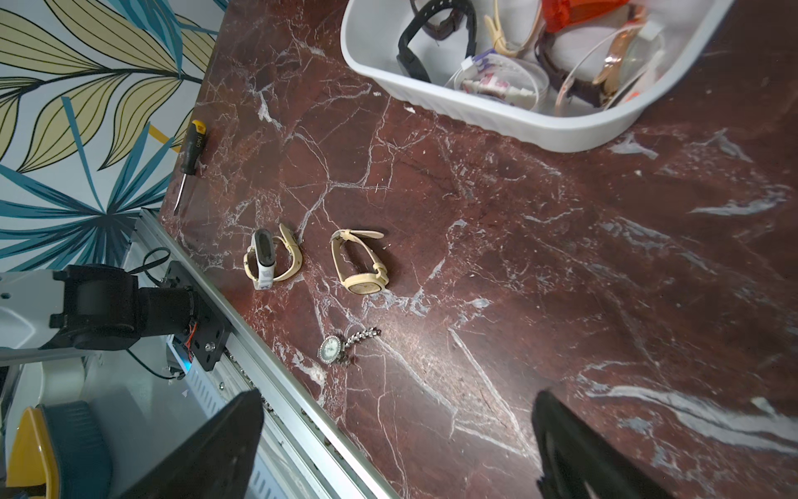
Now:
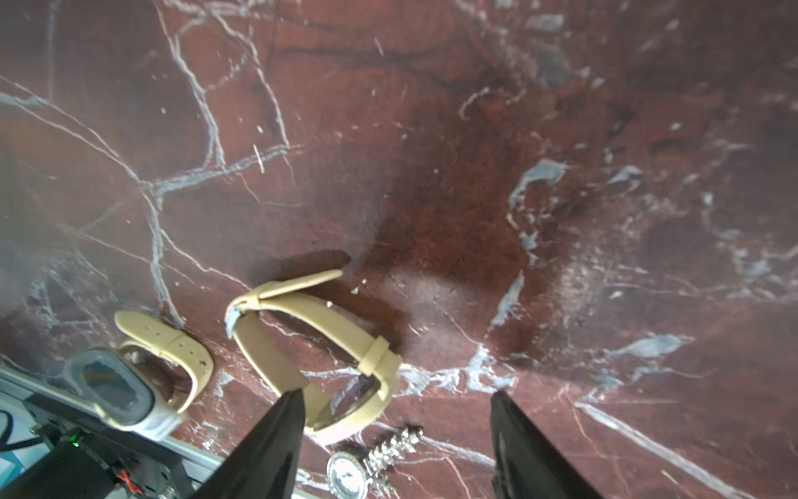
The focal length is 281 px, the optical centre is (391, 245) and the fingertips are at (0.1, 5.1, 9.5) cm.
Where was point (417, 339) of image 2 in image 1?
[398, 278]
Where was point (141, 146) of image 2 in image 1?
[338, 169]
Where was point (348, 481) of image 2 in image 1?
[329, 352]
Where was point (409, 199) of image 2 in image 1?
[418, 218]
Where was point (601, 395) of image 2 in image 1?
[458, 325]
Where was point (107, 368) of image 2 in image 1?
[267, 239]
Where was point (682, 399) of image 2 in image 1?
[487, 334]
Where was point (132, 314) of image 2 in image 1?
[285, 228]
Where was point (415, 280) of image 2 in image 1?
[408, 250]
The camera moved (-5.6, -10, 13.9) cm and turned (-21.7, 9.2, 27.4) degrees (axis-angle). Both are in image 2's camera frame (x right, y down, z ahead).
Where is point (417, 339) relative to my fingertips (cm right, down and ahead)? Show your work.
Same point in image 1: (398, 278)
Lens distortion: small
Corrected for the turn = (398, 278) rotated by (21.7, -9.2, -27.4) degrees = (342, 177)
Shift in y = 177 - 339 = -162 px
Pixels from centre = 177 - 245 = -68 px
Depth = (focal length * move down - pixels from centre * move ahead) / shift = (281 * (-10) - (-68) * 13.9) / (-162) = (-2810 - (-945.2)) / (-162) = -1864.8 / (-162) = 11.5 cm
Right of the camera ≈ 1.1 cm
Down from the camera ≈ 3.6 cm
Offset = (right, down, depth) - fingertips = (1.1, 3.6, 11.5) - (0.1, 5.1, 9.5) = (1.0, -1.5, 2.0) cm
Is that point where the fingertips would close? no
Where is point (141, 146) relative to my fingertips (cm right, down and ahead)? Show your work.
Same point in image 1: (338, 169)
Lens distortion: small, but non-square pixels can throw off triangulation
Estimated depth ≈ 12.0 cm
Right of the camera ≈ -10.7 cm
Down from the camera ≈ -3.9 cm
Offset = (right, down, depth) - fingertips = (-10.7, -3.9, 12.0) - (0.1, 5.1, 9.5) = (-10.8, -9.0, 2.5) cm
Is that point where the fingertips would close? no
